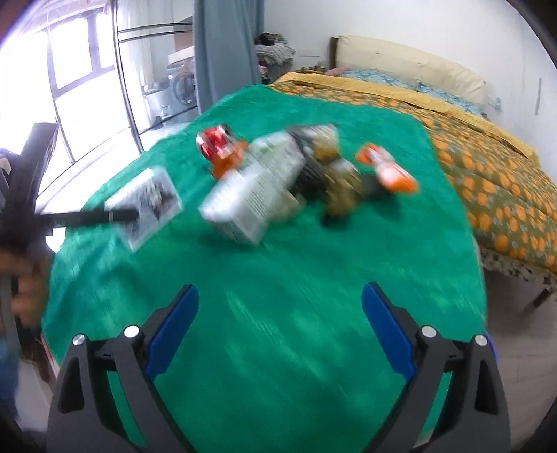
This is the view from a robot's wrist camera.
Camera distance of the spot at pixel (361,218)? The depth is 22.6 cm.
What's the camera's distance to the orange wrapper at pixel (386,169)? About 22.7 cm.
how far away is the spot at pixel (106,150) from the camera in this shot That's 203.7 cm.
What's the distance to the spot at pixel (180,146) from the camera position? The depth is 40.4 cm.
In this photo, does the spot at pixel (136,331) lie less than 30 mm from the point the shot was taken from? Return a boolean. False
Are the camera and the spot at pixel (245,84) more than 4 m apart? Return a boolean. False
